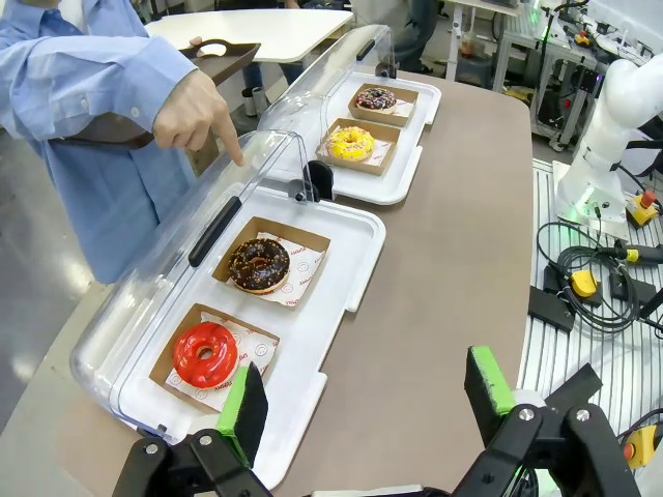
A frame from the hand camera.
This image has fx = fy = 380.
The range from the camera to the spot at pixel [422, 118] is 81 cm.
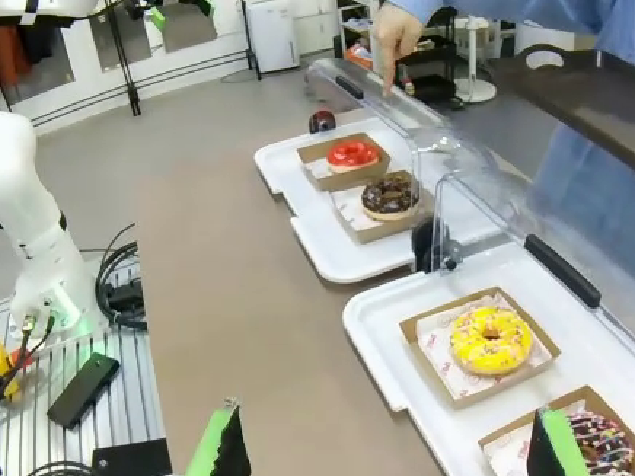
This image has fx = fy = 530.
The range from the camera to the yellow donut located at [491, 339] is 56 cm.
